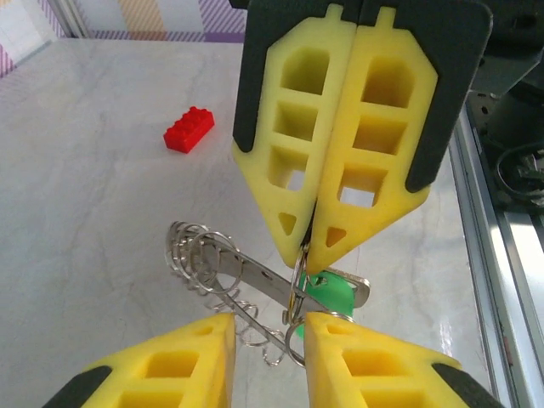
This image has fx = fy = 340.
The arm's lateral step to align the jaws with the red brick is 9.3 centimetres left.
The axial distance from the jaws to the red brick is 33.0 centimetres.
